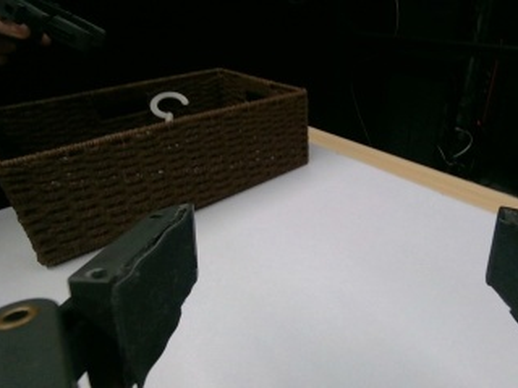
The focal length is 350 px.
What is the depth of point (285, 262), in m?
0.374
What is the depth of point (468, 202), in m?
0.489
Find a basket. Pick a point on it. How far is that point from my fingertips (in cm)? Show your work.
Where the fingertips would meet: at (334, 221), depth ≈ 11.2 cm
Basket: at (165, 177), depth ≈ 42.0 cm
Ahead = object depth - fingertip depth = 42.0 - 11.2 = 30.8 cm
Right of the fingertips ≈ -17.7 cm
Down from the fingertips ≈ -3.0 cm
Straight-line distance = √(ahead² + right² + down²) = √(30.8² + (-17.7)² + (-3.0)²) = 35.7 cm
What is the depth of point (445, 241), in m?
0.393
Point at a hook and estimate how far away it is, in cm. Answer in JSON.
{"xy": [165, 104], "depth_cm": 63.0}
